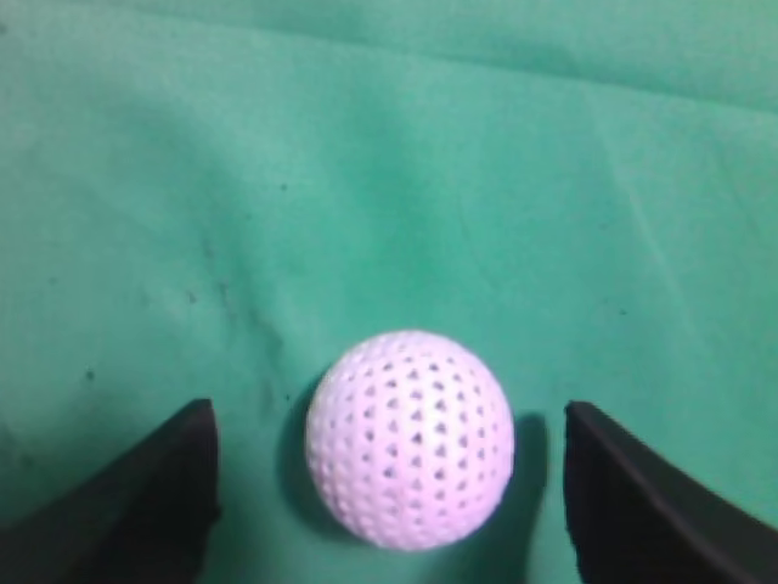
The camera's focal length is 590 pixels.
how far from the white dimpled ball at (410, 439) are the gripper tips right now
2.0 cm
